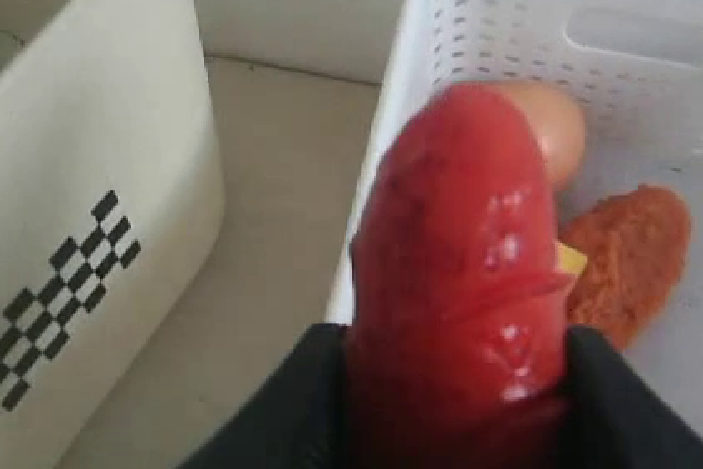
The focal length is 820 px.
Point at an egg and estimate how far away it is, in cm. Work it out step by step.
Position in the image: (550, 120)
Edges: (522, 80), (578, 165)
Size in pixels = sqrt((578 - 522)**2 + (165 - 80)**2) = 102 px
True size ~ 3.3 cm
Depth = focal length * true size / size in pixels = 820 * 3.3 / 102 = 26.5 cm
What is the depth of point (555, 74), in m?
0.270
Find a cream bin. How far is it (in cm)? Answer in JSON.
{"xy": [35, 172], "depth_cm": 14.5}
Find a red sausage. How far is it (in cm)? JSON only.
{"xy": [457, 290], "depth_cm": 8.9}
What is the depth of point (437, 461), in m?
0.083
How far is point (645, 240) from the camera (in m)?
0.249
